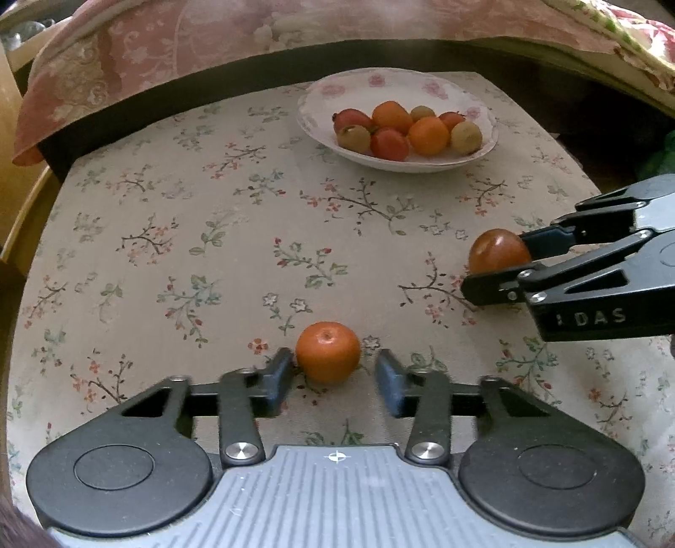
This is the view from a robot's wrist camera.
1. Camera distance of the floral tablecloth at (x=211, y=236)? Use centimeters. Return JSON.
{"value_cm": 21.6}
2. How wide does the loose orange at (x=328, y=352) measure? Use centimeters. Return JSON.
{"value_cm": 3.2}
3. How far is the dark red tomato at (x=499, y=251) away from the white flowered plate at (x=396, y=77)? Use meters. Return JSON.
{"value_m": 0.248}
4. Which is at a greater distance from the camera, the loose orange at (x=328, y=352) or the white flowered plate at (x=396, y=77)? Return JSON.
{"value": "white flowered plate"}
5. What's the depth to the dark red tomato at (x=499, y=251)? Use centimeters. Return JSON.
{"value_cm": 16.3}
